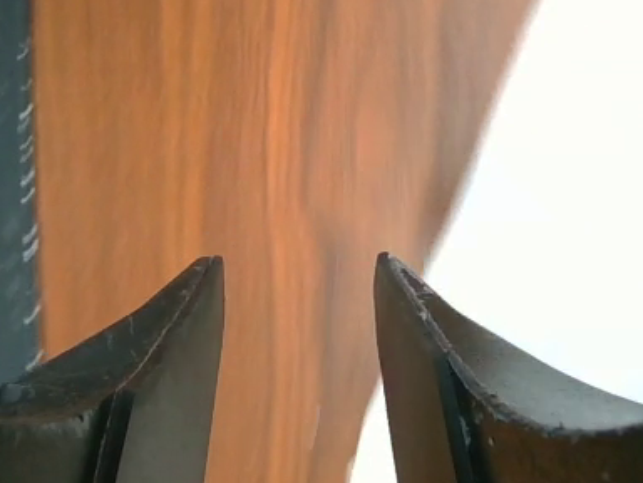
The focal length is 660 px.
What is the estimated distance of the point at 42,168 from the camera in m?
0.297

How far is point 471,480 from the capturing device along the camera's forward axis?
0.219ft

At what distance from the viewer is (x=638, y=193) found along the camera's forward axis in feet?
0.535

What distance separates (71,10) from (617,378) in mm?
246

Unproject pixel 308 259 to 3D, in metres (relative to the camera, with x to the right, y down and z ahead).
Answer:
(-0.004, 0.006, 0.224)

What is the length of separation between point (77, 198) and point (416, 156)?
0.163m

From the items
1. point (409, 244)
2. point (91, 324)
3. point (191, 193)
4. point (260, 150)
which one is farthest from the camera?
point (91, 324)

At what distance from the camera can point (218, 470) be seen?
264mm

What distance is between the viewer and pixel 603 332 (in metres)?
0.173

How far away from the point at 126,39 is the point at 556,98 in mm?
169

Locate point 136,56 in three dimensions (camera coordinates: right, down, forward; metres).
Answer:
(-0.073, -0.073, 0.254)

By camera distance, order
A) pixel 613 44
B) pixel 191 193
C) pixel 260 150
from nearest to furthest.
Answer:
pixel 613 44 → pixel 260 150 → pixel 191 193

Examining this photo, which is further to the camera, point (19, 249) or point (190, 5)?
point (19, 249)

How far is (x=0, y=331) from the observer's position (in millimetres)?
332

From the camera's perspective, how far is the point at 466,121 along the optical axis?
0.186 metres

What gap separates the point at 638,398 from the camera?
171 mm

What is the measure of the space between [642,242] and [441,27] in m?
0.079

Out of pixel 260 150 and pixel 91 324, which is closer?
pixel 260 150

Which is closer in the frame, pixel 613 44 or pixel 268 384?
pixel 613 44

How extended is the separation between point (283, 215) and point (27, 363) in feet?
0.584

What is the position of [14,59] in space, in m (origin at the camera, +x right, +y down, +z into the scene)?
(-0.142, -0.084, 0.294)

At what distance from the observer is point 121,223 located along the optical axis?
27.4cm

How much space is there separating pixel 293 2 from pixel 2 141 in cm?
17.6
